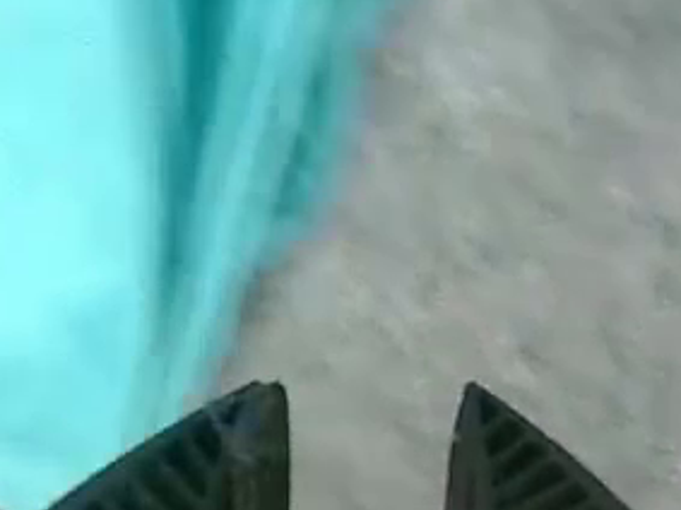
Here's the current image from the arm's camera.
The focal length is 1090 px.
Prompt: Need depth of the spot at pixel [311, 121] from the camera. (Unit: millimetres)
Response: 211

Prompt: Need depth of the spot at pixel [398, 184] from the camera. (Unit: millimetres)
Response: 216

Prompt: Need depth of the spot at pixel [131, 18] from the camera. (Unit: millimetres)
Response: 198

Prompt: Need depth of the spot at pixel [646, 116] from the camera. (Unit: millimetres)
Response: 211

Prompt: Need depth of the spot at pixel [246, 369] from the camera. (Unit: millimetres)
Response: 232

